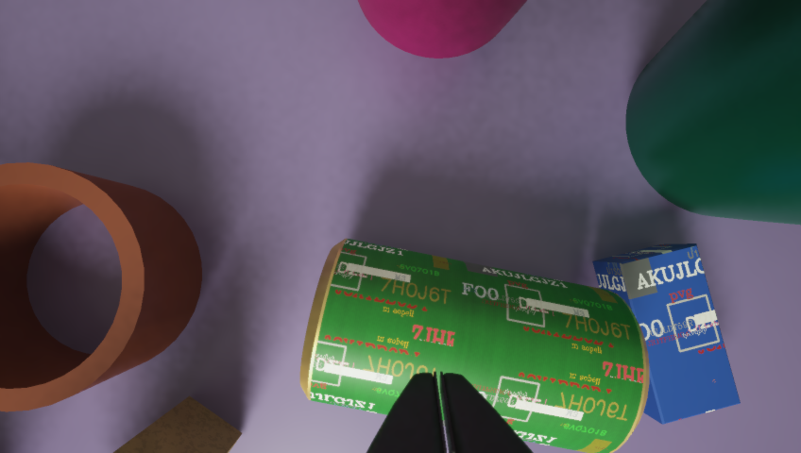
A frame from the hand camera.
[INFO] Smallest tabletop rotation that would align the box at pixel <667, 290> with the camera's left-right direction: 76°
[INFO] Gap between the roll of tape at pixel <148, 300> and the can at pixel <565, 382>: 2.5 in
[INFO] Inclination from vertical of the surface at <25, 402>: 90°
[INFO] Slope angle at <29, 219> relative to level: 90°
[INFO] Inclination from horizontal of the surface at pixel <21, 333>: 90°
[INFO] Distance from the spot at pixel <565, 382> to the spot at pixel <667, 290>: 3.2 in
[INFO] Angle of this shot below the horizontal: 86°
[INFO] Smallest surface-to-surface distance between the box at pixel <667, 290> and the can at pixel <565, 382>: 0.4 in
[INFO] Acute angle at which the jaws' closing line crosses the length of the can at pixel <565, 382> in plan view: 10°
